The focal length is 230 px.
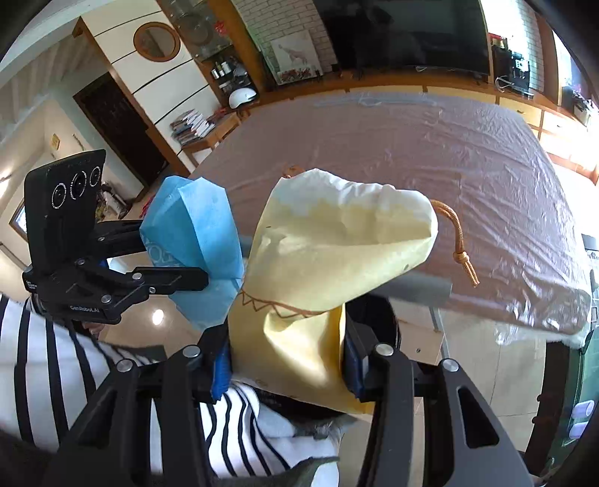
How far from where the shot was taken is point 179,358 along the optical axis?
72mm

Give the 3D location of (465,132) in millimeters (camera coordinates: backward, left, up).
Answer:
(-243, -275, 187)

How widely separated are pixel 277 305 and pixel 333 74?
2151 mm

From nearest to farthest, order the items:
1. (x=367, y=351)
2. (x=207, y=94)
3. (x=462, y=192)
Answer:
(x=367, y=351) → (x=462, y=192) → (x=207, y=94)

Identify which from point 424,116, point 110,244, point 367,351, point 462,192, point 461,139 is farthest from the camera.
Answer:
point 424,116

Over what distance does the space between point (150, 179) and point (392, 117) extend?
324.4 cm

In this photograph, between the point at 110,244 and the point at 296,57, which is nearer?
the point at 110,244

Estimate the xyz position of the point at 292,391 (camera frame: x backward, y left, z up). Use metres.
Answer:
(-0.086, -0.001, -0.059)

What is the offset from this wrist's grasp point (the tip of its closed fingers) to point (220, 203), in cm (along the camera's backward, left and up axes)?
(-3.1, 5.1, 7.2)

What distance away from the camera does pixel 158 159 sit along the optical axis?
2.464m

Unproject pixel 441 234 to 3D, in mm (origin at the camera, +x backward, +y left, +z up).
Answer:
(-183, -143, 17)

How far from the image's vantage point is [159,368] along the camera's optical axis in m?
0.071

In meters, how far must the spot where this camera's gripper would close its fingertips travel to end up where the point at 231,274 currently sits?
0.059

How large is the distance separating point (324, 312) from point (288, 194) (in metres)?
0.055

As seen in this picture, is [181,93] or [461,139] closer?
[461,139]

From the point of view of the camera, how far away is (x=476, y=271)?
15.2 cm

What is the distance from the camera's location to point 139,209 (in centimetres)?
252.9

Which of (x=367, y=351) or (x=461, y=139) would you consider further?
(x=461, y=139)

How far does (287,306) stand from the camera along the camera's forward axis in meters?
0.084

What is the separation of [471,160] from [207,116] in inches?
91.08

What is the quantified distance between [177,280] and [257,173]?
0.251m

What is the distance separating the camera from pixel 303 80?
161.3cm

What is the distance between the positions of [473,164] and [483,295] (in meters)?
0.179

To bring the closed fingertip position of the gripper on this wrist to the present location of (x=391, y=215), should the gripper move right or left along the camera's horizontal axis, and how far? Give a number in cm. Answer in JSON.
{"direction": "right", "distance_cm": 4.1}

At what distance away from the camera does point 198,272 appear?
0.491ft

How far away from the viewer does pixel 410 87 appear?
1.097 metres

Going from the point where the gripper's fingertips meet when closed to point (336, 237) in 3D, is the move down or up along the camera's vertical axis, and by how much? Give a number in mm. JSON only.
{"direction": "up", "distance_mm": 42}
